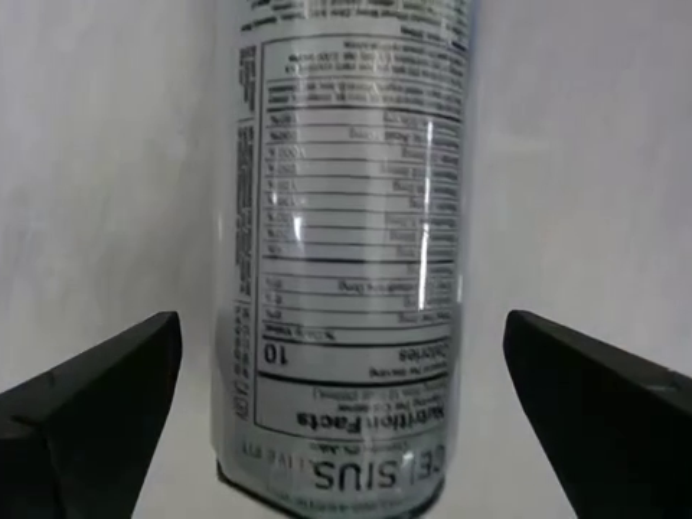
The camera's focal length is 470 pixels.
1. Estimate depth: pixel (172, 438). Give it in centimeters.
13.9
2. Depth reading at the label @ (345, 247), in centimeters? It may not be in the frame, in which case answer "missing".
8.3
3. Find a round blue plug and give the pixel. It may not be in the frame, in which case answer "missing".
missing
